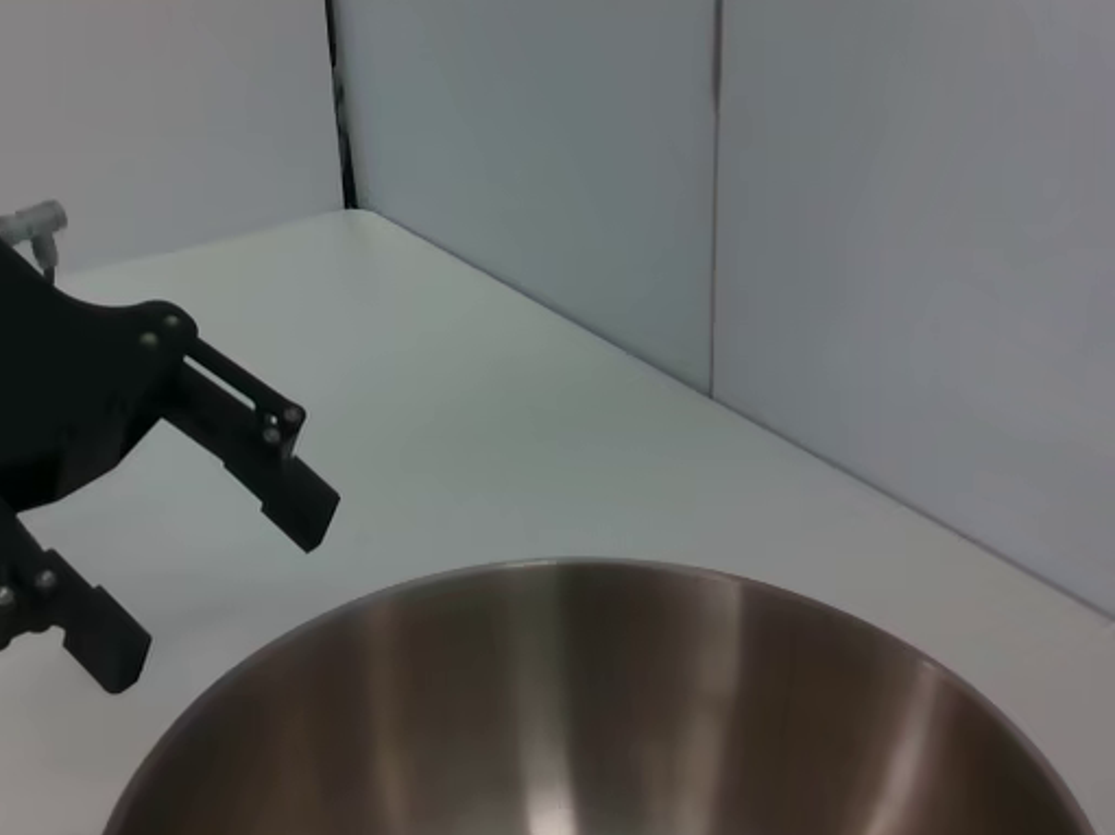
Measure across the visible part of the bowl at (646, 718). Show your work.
True span ≈ 20.4 cm
Opposite edges: (180, 720), (1004, 720)
Span in the image = 1004 − 180 = 824 px
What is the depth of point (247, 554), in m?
0.573
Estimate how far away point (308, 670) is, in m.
0.372
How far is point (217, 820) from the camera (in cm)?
34.5
